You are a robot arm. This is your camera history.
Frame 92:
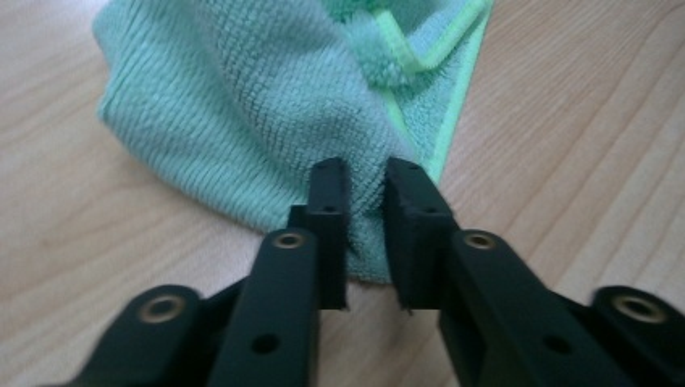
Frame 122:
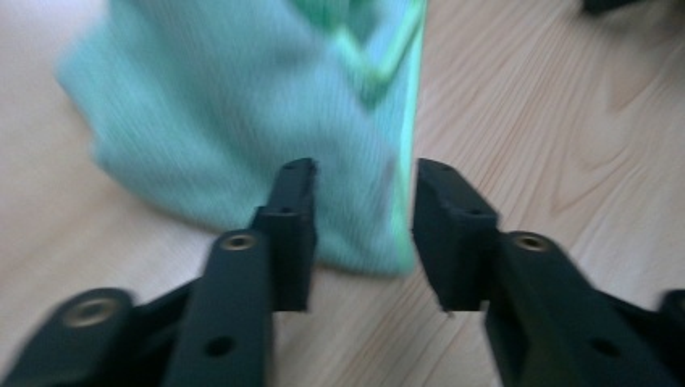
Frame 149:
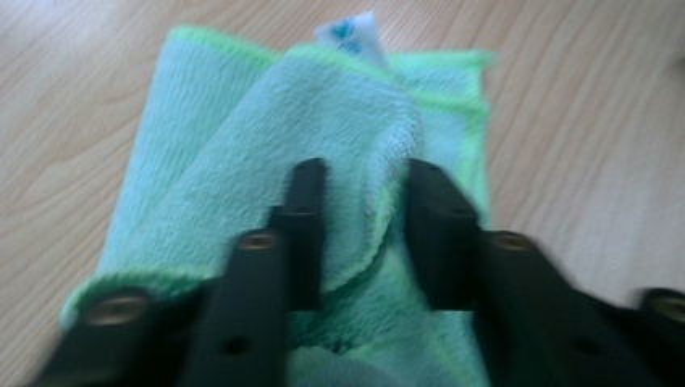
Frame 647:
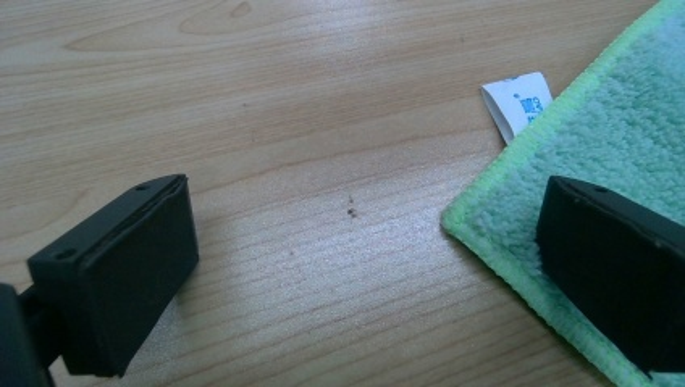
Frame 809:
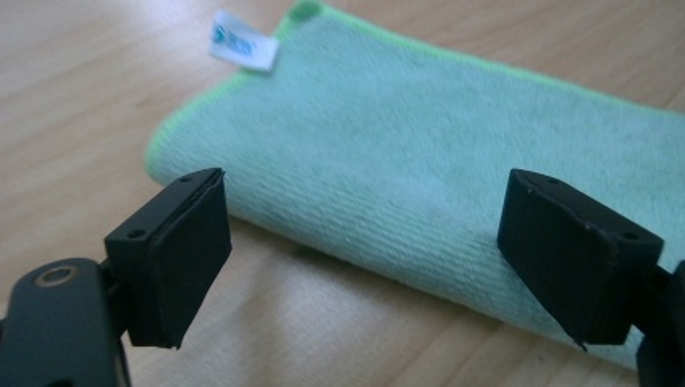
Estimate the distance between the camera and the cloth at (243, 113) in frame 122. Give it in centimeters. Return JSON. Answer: {"value_cm": 12.0}
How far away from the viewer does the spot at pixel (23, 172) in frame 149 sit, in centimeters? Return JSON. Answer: {"value_cm": 13.2}
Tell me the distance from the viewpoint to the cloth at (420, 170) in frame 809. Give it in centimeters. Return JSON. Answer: {"value_cm": 13.1}
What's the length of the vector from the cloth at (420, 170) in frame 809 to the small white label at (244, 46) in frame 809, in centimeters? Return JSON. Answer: {"value_cm": 10.2}
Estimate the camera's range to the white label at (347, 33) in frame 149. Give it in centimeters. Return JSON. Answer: {"value_cm": 13.6}
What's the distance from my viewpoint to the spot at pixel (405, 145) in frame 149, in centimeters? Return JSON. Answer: {"value_cm": 11.1}
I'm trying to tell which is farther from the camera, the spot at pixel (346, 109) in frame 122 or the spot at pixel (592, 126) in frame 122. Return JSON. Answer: {"value": "spot at pixel (592, 126) in frame 122"}
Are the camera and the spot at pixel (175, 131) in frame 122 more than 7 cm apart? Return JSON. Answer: {"value": true}
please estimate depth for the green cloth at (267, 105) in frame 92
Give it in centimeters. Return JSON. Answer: {"value_cm": 10.2}
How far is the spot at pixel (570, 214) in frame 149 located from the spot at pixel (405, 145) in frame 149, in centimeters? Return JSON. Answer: {"value_cm": 6.9}
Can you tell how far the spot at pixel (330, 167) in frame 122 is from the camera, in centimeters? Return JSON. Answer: {"value_cm": 11.5}
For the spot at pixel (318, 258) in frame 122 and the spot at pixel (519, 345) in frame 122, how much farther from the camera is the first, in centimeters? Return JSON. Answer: {"value_cm": 5.9}
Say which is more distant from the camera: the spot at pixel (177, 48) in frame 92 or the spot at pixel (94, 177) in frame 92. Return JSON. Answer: {"value": "spot at pixel (94, 177) in frame 92"}
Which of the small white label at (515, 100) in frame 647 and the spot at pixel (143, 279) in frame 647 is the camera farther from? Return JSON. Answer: {"value": "small white label at (515, 100) in frame 647"}
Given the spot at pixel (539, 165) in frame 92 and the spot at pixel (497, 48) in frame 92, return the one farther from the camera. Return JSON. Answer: {"value": "spot at pixel (497, 48) in frame 92"}
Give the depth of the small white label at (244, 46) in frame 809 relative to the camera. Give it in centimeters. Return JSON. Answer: {"value_cm": 16.4}
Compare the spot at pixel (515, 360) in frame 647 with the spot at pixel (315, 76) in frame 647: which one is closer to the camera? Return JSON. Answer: {"value": "spot at pixel (515, 360) in frame 647"}
